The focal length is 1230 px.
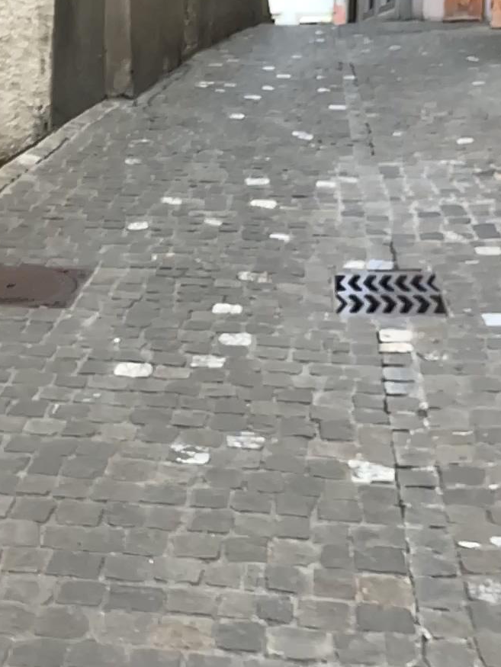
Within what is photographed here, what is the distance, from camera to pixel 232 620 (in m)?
2.31

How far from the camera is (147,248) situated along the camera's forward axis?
15.4 feet

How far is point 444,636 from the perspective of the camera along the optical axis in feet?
7.50

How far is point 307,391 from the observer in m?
3.38

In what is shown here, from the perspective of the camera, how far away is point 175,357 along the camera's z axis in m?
3.59

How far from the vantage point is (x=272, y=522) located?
2.68 m

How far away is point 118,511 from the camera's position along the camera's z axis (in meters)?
2.69
